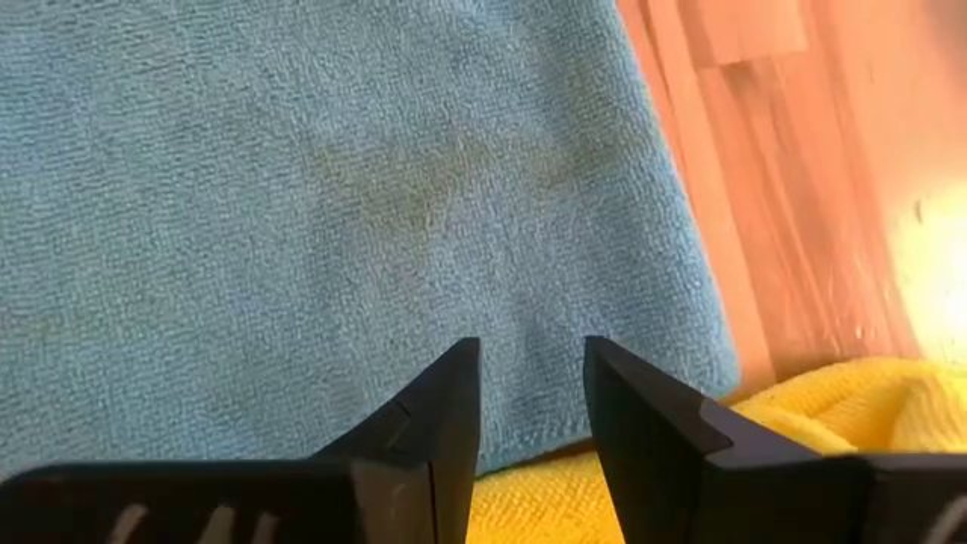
<question>Would the NumPy slice img[:, :img.shape[1] // 2] include the part of the light blue towel at <327, 183>?</question>
<answer>yes</answer>
<question>Does a rightward nudge carry the light blue towel at <327, 183> away from the centre or toward the centre of the image?</question>
<answer>toward the centre</answer>
